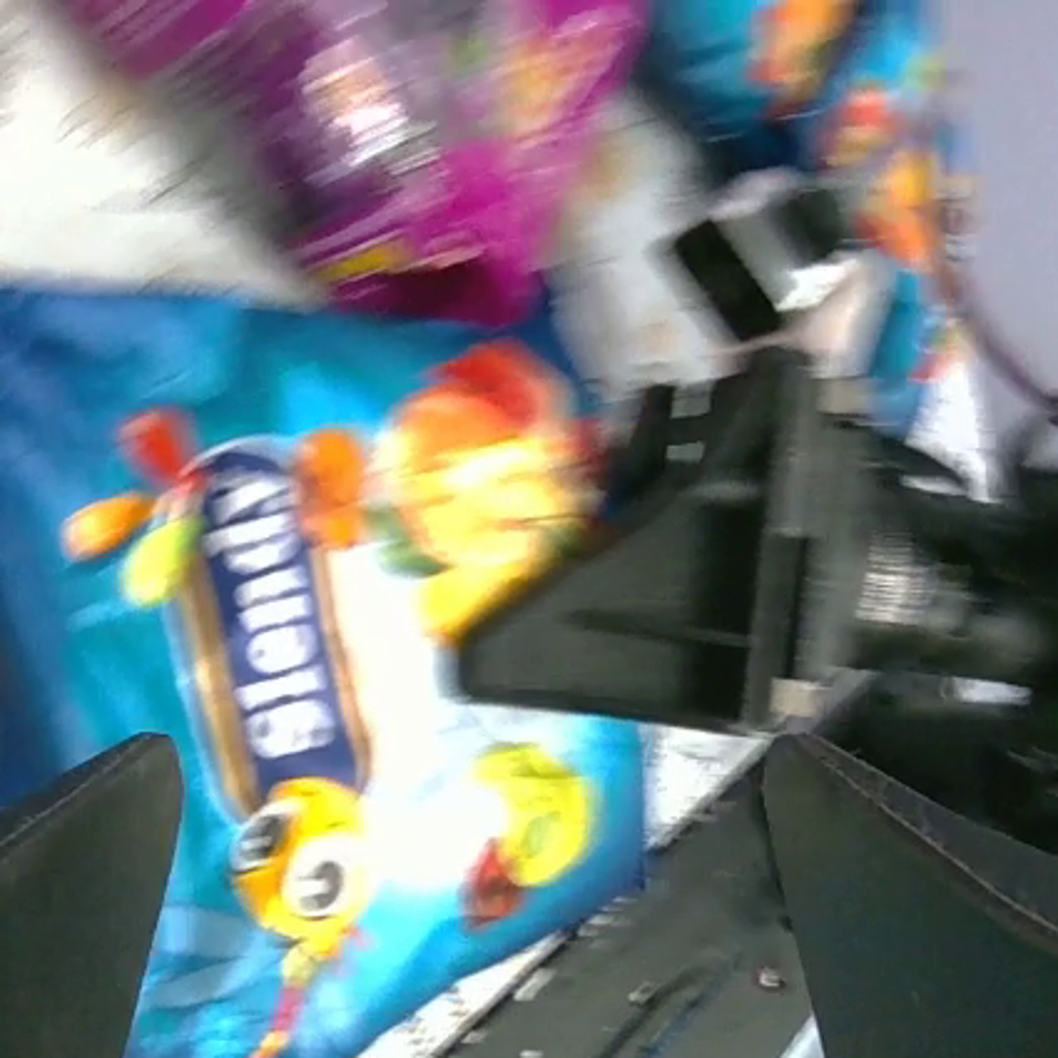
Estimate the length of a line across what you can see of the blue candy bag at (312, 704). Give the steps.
True span ~ 17.4 cm
Endpoints: (236, 303), (375, 1037)
Apparent span = sqrt((375 - 236)**2 + (1037 - 303)**2) = 747 px
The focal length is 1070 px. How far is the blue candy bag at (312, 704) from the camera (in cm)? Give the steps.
Depth = focal length * true span / apparent span = 1070 * 17.4 / 747 = 24.9 cm
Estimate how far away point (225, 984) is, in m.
0.23
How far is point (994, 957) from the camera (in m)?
0.08
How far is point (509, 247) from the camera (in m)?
0.27
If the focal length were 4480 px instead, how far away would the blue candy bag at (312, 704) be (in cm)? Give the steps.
Depth = focal length * true span / apparent span = 4480 * 17.4 / 747 = 104.4 cm
